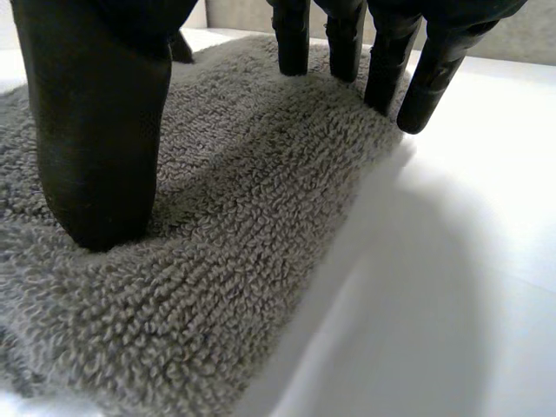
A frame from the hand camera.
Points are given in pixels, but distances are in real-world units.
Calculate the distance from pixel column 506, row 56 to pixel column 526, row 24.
4.6 centimeters
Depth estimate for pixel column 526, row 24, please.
50.4 centimeters
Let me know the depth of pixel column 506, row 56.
53.3 centimeters
